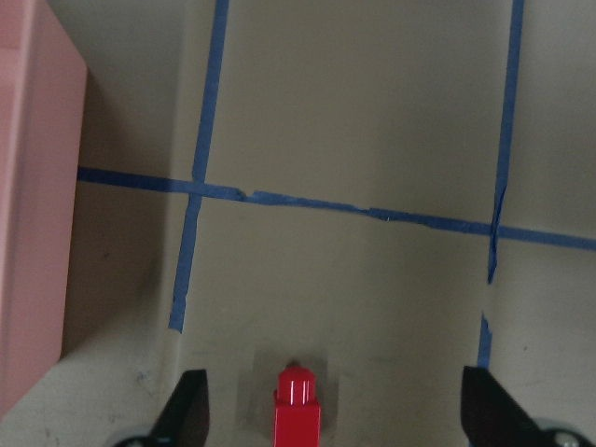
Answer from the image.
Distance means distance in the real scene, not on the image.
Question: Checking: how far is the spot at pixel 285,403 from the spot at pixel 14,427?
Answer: approx. 0.187 meters

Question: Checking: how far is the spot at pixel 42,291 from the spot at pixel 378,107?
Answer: approx. 0.256 meters

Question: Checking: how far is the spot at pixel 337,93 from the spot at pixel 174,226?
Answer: approx. 0.154 meters

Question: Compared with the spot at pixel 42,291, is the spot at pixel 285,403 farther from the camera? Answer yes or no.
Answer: yes

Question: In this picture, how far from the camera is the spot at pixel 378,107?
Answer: approx. 0.327 meters

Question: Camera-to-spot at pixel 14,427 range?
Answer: approx. 0.294 meters

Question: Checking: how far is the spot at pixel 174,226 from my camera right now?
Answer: approx. 0.309 meters

